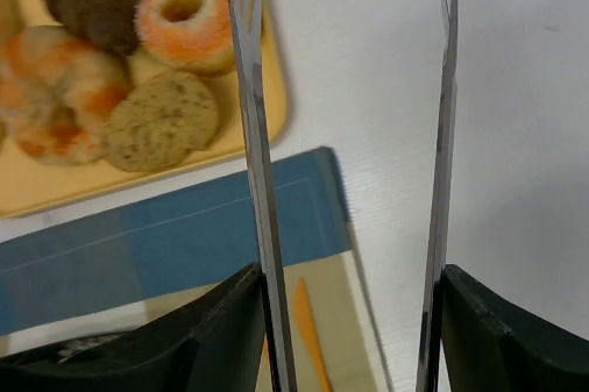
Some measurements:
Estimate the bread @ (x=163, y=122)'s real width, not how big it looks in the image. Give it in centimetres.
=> 6.5 centimetres
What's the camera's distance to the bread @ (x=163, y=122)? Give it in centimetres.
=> 34.5 centimetres
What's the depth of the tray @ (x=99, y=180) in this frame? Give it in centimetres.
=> 38.6 centimetres
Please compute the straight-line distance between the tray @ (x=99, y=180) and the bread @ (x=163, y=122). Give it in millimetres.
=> 92 millimetres
